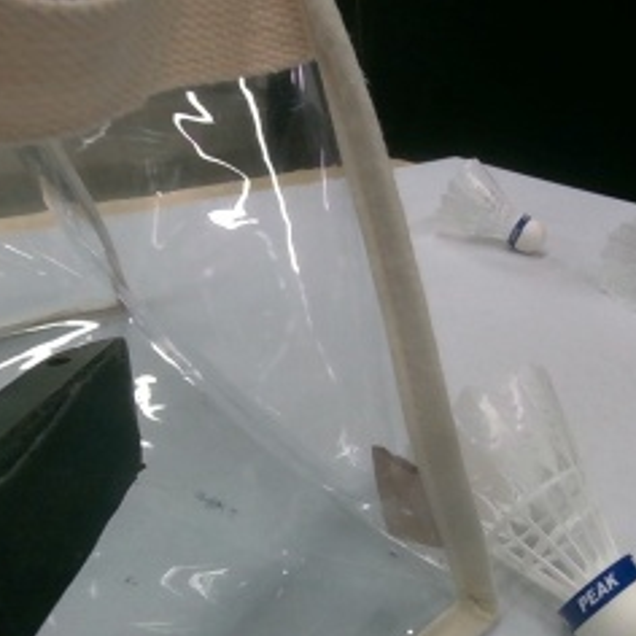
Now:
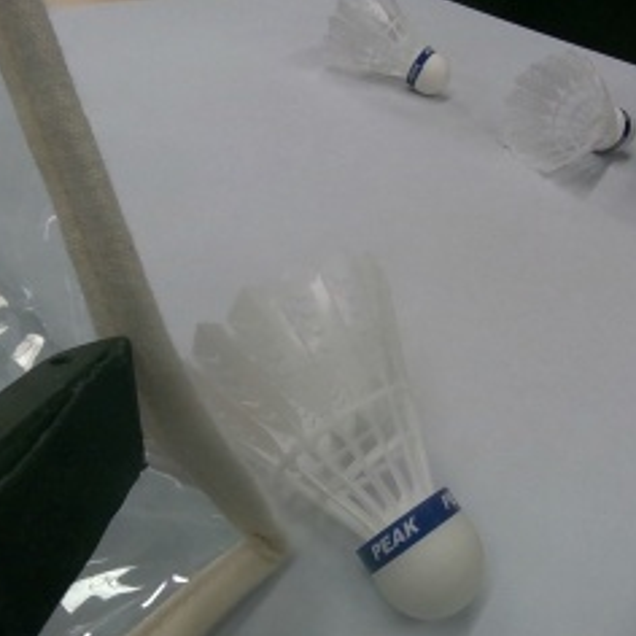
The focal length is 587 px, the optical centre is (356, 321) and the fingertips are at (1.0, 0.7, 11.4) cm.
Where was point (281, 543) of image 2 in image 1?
[493, 603]
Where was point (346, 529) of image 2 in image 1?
[543, 594]
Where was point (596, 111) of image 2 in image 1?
out of view
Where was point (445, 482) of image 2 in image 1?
[627, 551]
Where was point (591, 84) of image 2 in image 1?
out of view
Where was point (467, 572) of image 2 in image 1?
out of view
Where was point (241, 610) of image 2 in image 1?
out of view
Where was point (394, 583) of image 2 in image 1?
out of view
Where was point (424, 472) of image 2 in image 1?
[610, 540]
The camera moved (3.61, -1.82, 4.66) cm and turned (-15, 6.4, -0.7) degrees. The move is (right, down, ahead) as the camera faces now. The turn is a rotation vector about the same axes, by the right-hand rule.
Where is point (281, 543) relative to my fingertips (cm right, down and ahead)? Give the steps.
Same point in image 1: (493, 603)
Lens distortion: small
Without the rotation = (493, 603) rotated by (15, -6.4, 0.7) degrees = (414, 429)
Disparity in x = 414 − 281 = 133 px
Pixels from centre = 414 − 356 = 58 px
Depth = (focal length × move right − pixels from centre × move ahead) ÷ disparity = (587 × 3.61 − 58 × 4.66) ÷ 133 = (2119.07 − 270.28) ÷ 133 = 1848.79 ÷ 133 = 13.9 cm
Right of the camera = (x − centre x) × depth ÷ focal length = (281 − 356) × 13.9 ÷ 587 = -1.8 cm
Down from the camera = (y − centre y) × depth ÷ focal length = (543 − 321) × 13.9 ÷ 587 = 5.3 cm
From the fingertips = (right, down, depth) − fingertips = (-1.8, 5.3, 13.9) − (1.0, 0.7, 11.4) = (-2.8, 4.6, 2.5) cm
Between the fingers? no
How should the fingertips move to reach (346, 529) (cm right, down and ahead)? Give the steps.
Same point in image 1: (543, 594)
Lens distortion: small
Without the rotation = (543, 594) rotated by (15, -6.4, 0.7) degrees = (459, 421)
Disparity in x = 459 − 346 = 113 px
Pixels from centre = 459 − 356 = 103 px
Depth = (focal length × move right − pixels from centre × move ahead) ÷ disparity = (587 × 3.61 − 103 × 4.66) ÷ 113 = (2119.07 − 479.98) ÷ 113 = 1639.09 ÷ 113 = 14.5 cm
Right of the camera = (x − centre x) × depth ÷ focal length = (346 − 356) × 14.5 ÷ 587 = -0.2 cm
Down from the camera = (y − centre y) × depth ÷ focal length = (529 − 321) × 14.5 ÷ 587 = 5.1 cm
From the fingertips = (right, down, depth) − fingertips = (-0.2, 5.1, 14.5) − (1.0, 0.7, 11.4) = (-1.2, 4.4, 3.1) cm
Between the fingers? no
